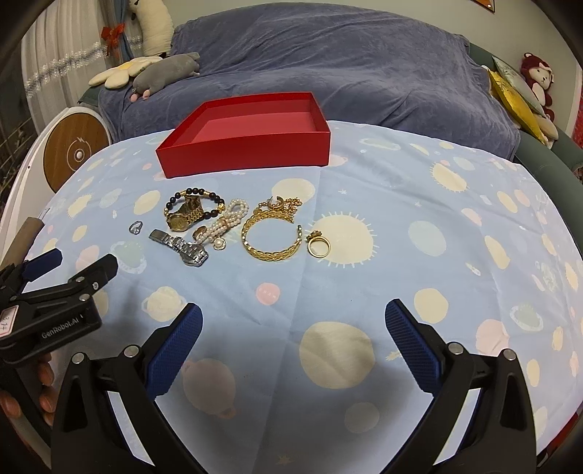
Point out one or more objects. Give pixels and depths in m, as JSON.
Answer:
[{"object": "box", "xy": [247, 153], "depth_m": 0.268}, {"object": "desk", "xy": [401, 225], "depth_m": 0.216}, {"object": "tablecloth", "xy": [401, 256], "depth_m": 0.191}]

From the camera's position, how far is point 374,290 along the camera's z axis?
170 mm

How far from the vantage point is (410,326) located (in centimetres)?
8.1

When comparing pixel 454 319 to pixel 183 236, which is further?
pixel 183 236

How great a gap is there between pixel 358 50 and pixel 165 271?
50.79 inches

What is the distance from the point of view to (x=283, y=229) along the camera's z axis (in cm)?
21.6

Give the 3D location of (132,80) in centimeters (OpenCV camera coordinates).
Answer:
(-89.9, -87.9, 78.8)

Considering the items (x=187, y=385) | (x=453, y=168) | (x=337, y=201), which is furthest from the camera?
(x=453, y=168)

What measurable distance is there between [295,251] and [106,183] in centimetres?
38.5

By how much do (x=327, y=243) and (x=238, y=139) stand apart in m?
0.166

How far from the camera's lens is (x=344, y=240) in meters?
0.205

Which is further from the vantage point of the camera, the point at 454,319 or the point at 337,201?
the point at 337,201

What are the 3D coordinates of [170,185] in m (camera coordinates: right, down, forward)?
(-0.170, -0.072, 0.277)

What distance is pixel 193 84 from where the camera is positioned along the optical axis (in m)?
0.804

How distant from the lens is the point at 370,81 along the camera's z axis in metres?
0.712

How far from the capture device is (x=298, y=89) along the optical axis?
72.3 centimetres

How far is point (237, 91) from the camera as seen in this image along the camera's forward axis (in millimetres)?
755

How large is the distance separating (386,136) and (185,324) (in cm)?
41.1
